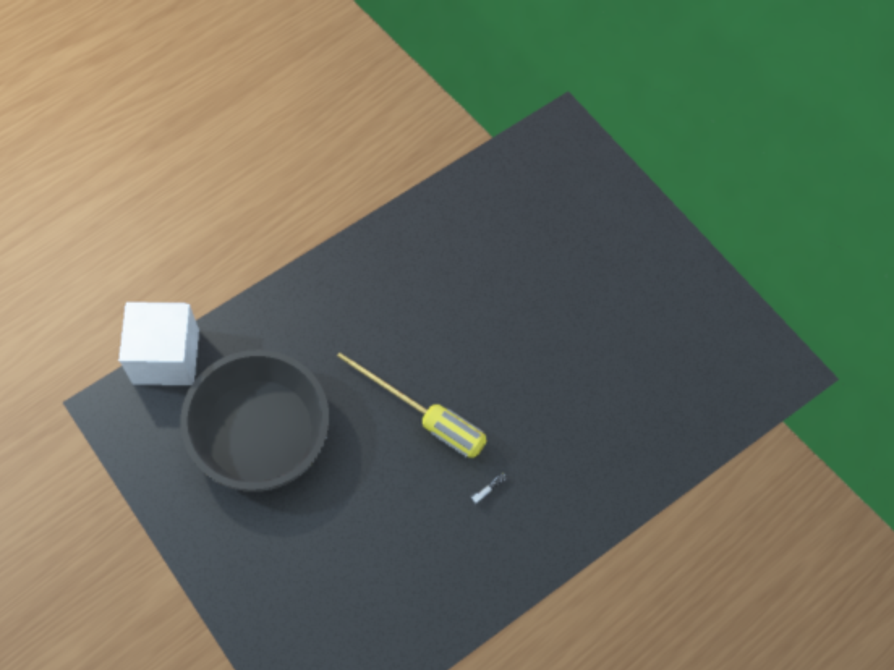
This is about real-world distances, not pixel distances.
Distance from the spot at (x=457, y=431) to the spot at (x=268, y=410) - 5 inches
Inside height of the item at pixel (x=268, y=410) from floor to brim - 1 inch
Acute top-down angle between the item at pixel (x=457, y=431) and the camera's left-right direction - 34 degrees
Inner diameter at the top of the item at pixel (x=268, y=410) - 4 inches
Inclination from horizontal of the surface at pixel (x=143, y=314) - 0 degrees
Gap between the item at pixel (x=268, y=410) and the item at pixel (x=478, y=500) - 4 inches
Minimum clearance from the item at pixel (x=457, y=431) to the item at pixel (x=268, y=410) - 1 inch
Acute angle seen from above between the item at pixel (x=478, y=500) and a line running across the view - 42 degrees
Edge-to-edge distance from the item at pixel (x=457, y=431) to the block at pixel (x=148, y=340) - 4 inches
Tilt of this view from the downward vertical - 25 degrees
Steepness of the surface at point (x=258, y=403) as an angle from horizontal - 0 degrees
